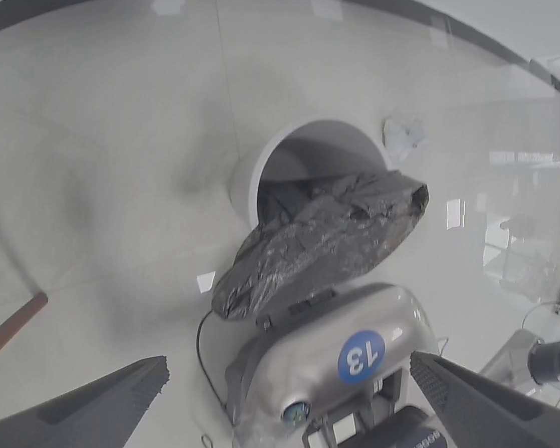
**Could you estimate how far the spot at [346, 64] is from the camera?**
Around 57.5 cm

**How far is the spot at [384, 250] from me, looking through this camera?**
Around 35.0 cm

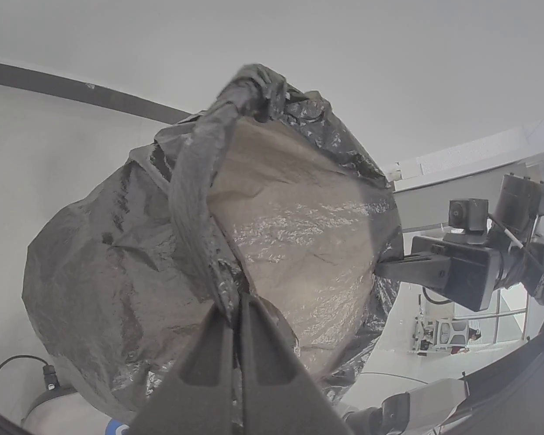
**Could you estimate how far the spot at [195, 32] is from the camera?**
Around 30.8 cm

**How far is the spot at [48, 150] from me, looking through this camera?**
Around 33.2 cm

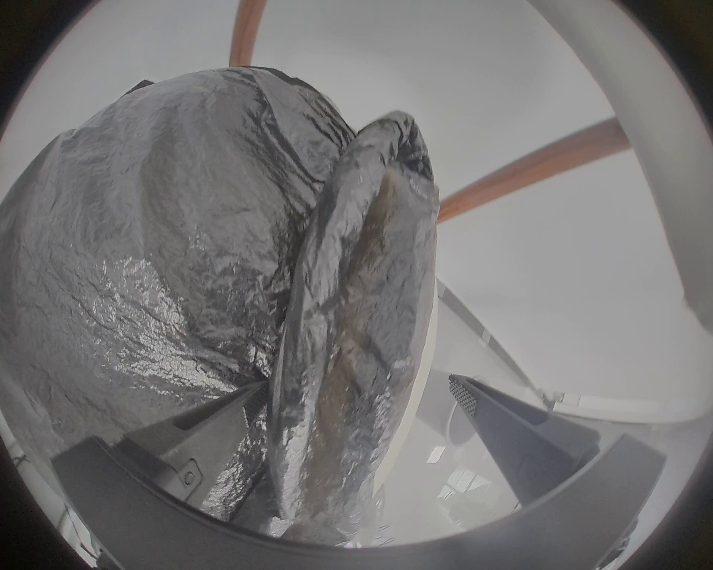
**Could you estimate how far the spot at [500, 133] is from the camera?**
Around 21.3 cm

**How far is the spot at [501, 189] from me, looking through this camera?**
Around 15.2 cm

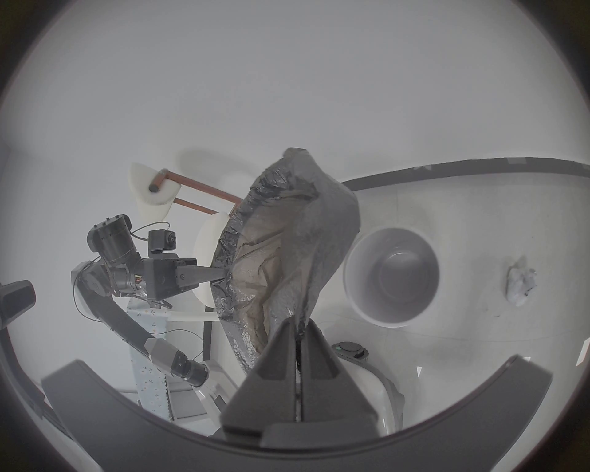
**Could you estimate how far the spot at [376, 186] is from the camera?**
Around 58.6 cm

**How far is the spot at [204, 257] from me, looking through this camera?**
Around 50.6 cm

